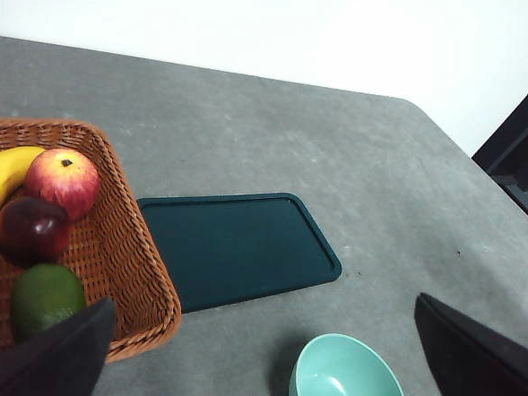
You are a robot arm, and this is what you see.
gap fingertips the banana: 0.39 m
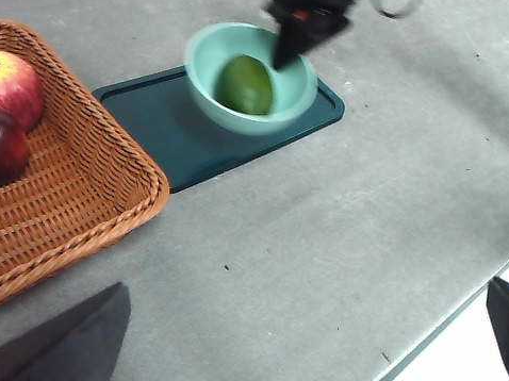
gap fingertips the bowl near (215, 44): 0.44 m
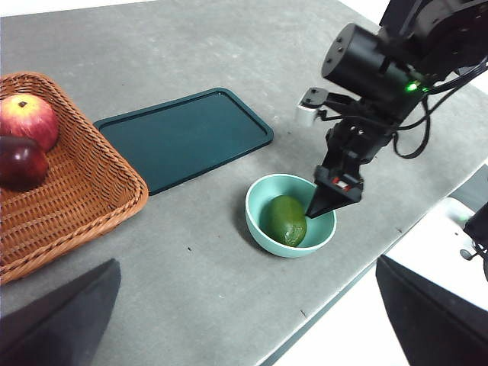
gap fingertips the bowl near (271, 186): 0.36 m
